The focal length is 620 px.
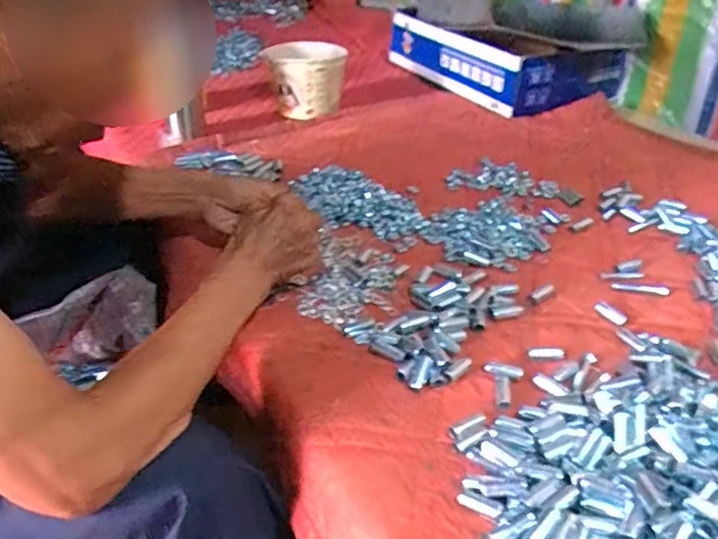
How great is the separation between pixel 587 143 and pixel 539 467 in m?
0.75

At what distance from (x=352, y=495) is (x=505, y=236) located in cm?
43.0

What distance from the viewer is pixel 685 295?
2.368ft

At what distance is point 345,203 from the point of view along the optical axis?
33.50 inches

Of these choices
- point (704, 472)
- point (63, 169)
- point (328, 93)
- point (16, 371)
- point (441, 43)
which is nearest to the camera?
point (16, 371)

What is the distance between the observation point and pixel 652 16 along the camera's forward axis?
1155 mm

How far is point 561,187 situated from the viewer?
946mm

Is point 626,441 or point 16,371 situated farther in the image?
point 626,441

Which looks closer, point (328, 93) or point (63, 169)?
point (63, 169)

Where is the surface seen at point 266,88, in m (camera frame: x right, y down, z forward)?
(-0.180, -0.354, 1.209)

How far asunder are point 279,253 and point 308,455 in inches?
7.84

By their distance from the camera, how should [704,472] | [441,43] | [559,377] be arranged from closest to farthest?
1. [704,472]
2. [559,377]
3. [441,43]

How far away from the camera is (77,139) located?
0.51 metres

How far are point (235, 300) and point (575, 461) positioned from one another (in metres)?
0.32

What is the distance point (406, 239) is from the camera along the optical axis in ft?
2.67

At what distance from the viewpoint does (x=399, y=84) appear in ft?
4.28

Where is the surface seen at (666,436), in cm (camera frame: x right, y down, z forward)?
(25.9, 14.1, 52.0)

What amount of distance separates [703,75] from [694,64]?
32 mm

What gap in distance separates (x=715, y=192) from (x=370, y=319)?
60.7 cm

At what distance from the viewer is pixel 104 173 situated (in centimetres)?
75.5

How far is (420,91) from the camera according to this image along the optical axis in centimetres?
125.8

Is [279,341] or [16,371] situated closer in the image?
[16,371]

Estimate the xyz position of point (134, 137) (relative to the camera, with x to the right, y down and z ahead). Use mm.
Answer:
(-358, -211, 986)
